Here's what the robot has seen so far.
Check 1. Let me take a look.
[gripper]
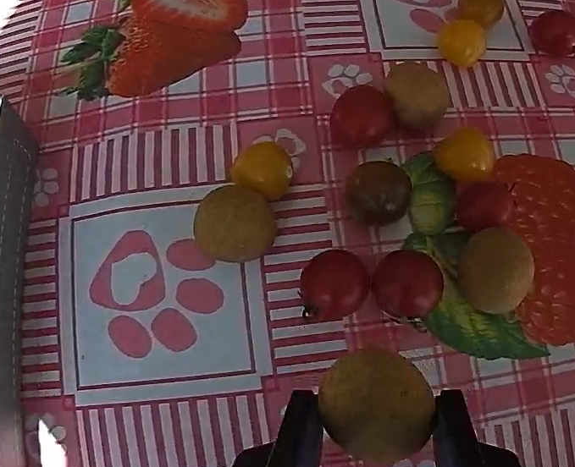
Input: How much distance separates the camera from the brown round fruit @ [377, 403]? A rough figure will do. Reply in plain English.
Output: Roughly 105 mm from the viewpoint.
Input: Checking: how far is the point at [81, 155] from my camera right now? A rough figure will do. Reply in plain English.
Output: Close to 194 mm.
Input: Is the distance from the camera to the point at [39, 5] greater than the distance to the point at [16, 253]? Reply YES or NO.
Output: YES
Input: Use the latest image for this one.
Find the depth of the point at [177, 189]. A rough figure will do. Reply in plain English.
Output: Maybe 187 mm.
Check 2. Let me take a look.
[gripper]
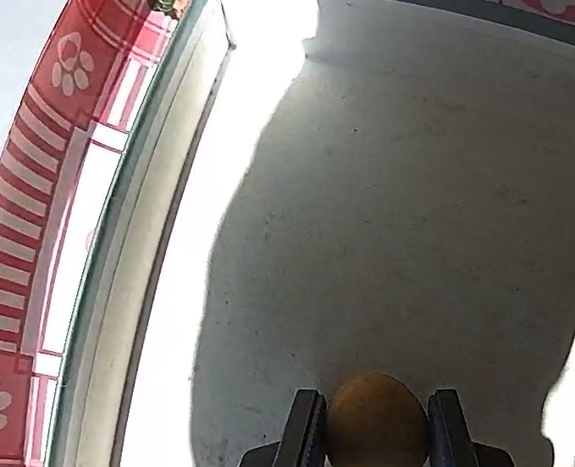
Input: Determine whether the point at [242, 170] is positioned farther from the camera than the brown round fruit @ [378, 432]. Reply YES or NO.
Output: YES
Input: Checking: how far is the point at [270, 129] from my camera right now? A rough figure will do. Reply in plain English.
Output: It's roughly 157 mm from the lens.
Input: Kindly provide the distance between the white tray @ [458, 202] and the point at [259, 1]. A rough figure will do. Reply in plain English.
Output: Around 83 mm, point to point.
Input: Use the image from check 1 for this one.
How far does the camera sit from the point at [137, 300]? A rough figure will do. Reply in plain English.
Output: Maybe 174 mm.
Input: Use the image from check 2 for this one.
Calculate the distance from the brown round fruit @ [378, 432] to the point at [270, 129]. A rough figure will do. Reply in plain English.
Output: roughly 94 mm
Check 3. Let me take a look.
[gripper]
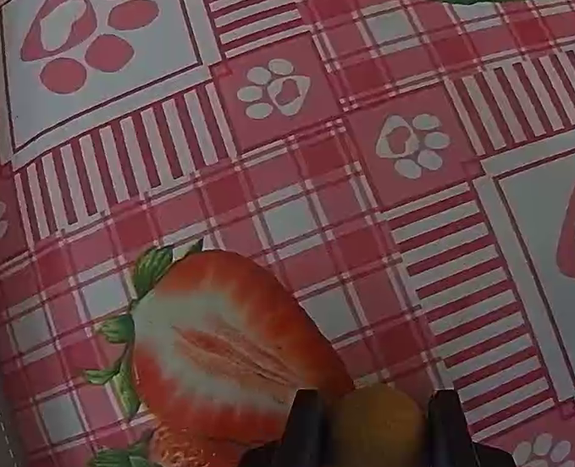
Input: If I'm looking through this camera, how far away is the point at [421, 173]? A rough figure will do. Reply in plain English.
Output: Estimated at 133 mm.
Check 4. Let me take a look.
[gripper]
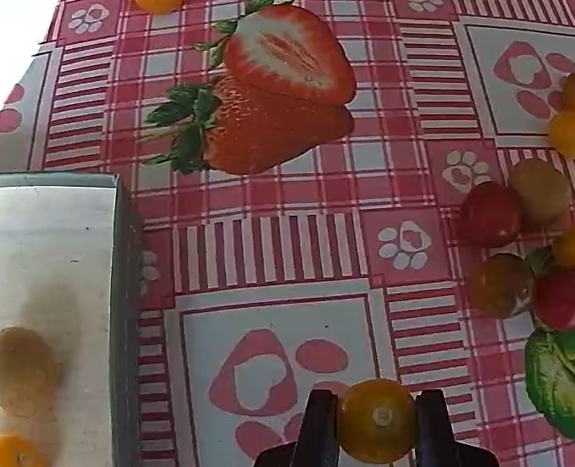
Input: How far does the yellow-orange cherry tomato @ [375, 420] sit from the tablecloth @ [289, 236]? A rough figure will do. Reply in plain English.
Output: About 83 mm apart.
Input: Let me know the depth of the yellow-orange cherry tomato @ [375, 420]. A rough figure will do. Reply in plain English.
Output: Around 112 mm.
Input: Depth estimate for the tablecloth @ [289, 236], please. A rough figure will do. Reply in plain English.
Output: 181 mm.
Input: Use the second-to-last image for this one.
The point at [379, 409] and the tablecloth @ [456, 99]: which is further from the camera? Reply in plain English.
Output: Looks like the tablecloth @ [456, 99].
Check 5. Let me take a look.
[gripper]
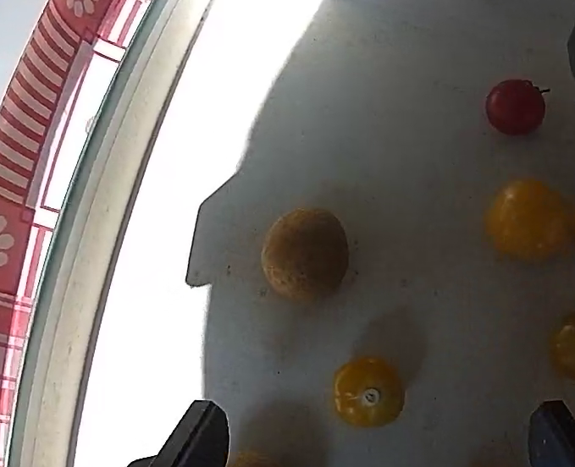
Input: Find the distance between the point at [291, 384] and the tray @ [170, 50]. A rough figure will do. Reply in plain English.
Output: It's about 123 mm.
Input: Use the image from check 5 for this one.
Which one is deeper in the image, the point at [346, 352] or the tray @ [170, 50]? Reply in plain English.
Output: The tray @ [170, 50] is further.
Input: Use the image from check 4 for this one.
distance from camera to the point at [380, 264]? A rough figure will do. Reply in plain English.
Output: Close to 179 mm.
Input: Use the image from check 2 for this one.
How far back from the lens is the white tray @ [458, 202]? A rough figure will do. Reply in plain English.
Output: 144 mm.
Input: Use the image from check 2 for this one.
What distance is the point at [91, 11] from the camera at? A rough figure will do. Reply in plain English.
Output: 138 mm from the camera.
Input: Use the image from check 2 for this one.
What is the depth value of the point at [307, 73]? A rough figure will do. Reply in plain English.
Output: Roughly 162 mm from the viewpoint.
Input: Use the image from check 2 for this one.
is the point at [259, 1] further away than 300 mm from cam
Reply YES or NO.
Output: NO
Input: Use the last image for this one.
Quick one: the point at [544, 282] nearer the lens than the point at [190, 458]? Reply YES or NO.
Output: NO
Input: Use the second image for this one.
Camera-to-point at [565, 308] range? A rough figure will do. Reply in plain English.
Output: The point at [565, 308] sits about 131 mm away.
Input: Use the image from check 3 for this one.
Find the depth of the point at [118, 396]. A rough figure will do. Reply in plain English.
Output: It's about 130 mm away.
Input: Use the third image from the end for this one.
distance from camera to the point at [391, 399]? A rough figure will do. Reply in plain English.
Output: The camera is 107 mm from the point at [391, 399].
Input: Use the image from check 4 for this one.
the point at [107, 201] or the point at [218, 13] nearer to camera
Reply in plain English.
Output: The point at [107, 201] sits closer.
